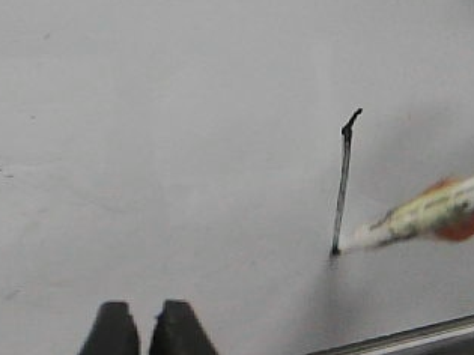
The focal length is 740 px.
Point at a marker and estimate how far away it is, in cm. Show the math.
Position in the image: (449, 205)
Endpoints: (448, 184), (462, 222)
Apparent span = √((462 - 448)² + (222 - 184)²) = 40 px
Actual span ≈ 1.9 cm
Depth = focal length × actual span / apparent span = 740 × 1.9 / 40 = 35.1 cm
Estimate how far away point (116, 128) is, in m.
0.324
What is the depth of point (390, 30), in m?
0.363
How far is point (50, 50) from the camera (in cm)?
30.0
